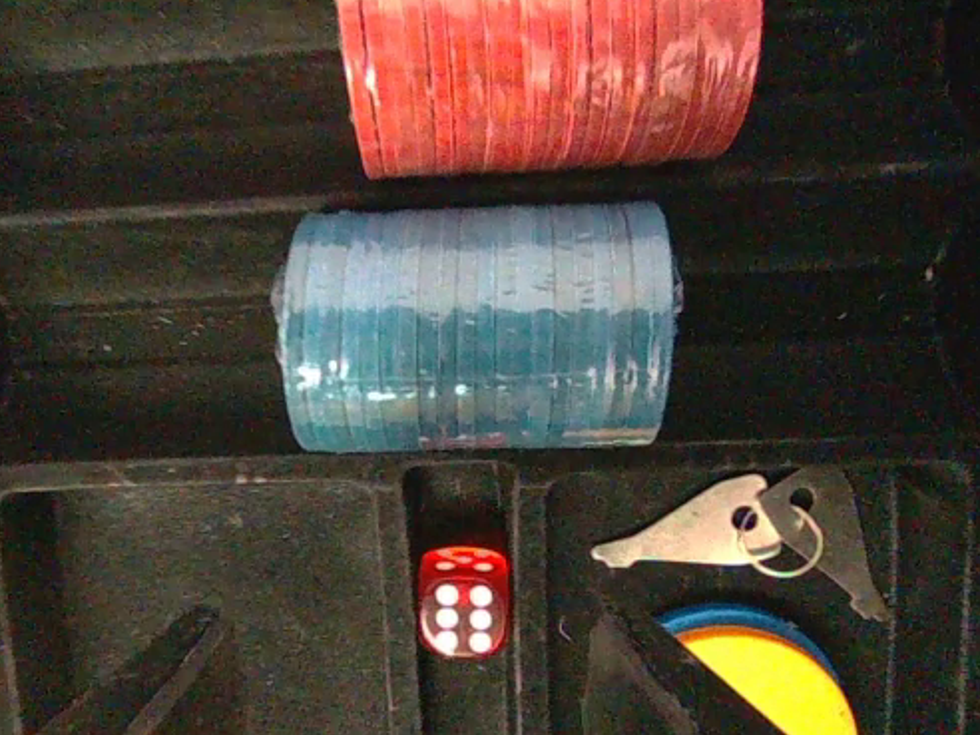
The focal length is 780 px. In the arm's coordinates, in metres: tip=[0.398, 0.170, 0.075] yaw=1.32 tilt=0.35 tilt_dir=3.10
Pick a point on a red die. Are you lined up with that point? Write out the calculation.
Red die: at (463, 578)
Spot straight below the gripper: (435, 515)
Gap right in the image ~ 0.006 m
Gap up in the image ~ -0.008 m
Image right, in the arm's axes = (cos(yaw), sin(yaw)) = (cos(1.32), sin(1.32)) = (0.248, 0.969)
Image up, in the arm's axes = (-sin(yaw), cos(yaw)) = (-0.969, 0.248)
Move = gap right * image right + gap up * image up = 0.006 * (0.248, 0.969) + (-0.008) * (-0.969, 0.248) = (0.009, 0.004) m
Goal = tip + move = (0.398, 0.170) + (0.009, 0.004) = (0.407, 0.174) m
Length of the move = sqrt(0.009**2 + 0.004**2) = 0.010 m
Lined up (within 0.02 m)? 0.010 < 0.02, so yes
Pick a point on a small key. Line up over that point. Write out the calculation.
Small key: at (702, 532)
Spot straight below the gripper: (435, 515)
Gap right in the image ~ 0.051 m
Gap up in the image ~ -0.002 m
Image right, in the arm's axes = (cos(yaw), sin(yaw)) = (cos(1.32), sin(1.32)) = (0.248, 0.969)
Image up, in the arm's axes = (-sin(yaw), cos(yaw)) = (-0.969, 0.248)
Move = gap right * image right + gap up * image up = 0.051 * (0.248, 0.969) + (-0.002) * (-0.969, 0.248) = (0.015, 0.049) m
Goal = tip + move = (0.398, 0.170) + (0.015, 0.049) = (0.413, 0.219) m
Length of the move = sqrt(0.015**2 + 0.049**2) = 0.051 m
Lined up before the move (within 0.02 m)? 0.051 >= 0.02, so no
